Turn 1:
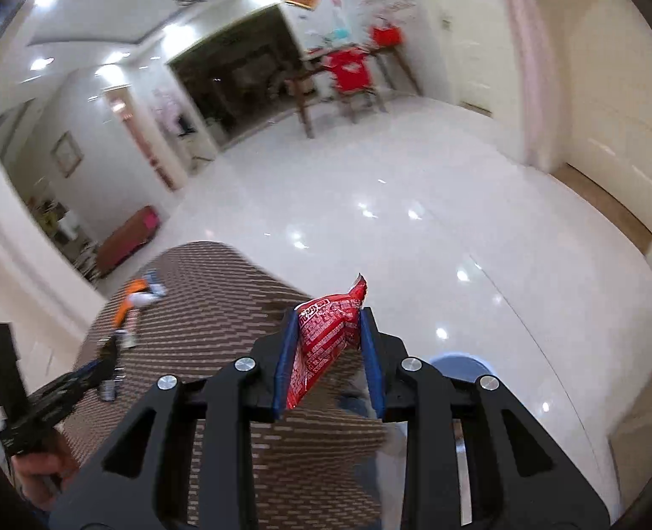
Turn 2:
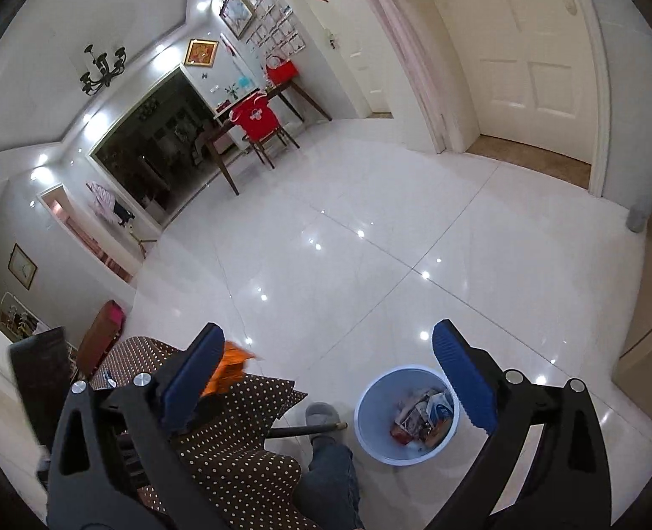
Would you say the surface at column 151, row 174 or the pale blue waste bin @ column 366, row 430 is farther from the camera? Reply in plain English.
Looks like the surface at column 151, row 174.
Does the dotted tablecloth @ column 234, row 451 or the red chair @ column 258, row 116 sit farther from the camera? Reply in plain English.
Looks like the red chair.
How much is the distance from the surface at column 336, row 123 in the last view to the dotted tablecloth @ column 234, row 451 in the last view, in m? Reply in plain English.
3.09m
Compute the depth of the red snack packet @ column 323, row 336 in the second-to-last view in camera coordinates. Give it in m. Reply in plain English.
I'd say 0.11m.
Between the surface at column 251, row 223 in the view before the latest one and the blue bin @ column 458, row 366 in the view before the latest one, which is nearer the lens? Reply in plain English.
That's the blue bin @ column 458, row 366 in the view before the latest one.
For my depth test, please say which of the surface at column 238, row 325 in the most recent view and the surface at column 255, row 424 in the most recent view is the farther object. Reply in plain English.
The surface at column 238, row 325 in the most recent view is the farther one.
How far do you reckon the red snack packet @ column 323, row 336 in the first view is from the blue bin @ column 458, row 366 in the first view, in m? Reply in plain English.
Looks like 0.60m.
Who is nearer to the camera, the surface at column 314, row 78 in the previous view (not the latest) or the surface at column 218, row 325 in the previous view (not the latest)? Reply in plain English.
Pretty sure it's the surface at column 218, row 325 in the previous view (not the latest).
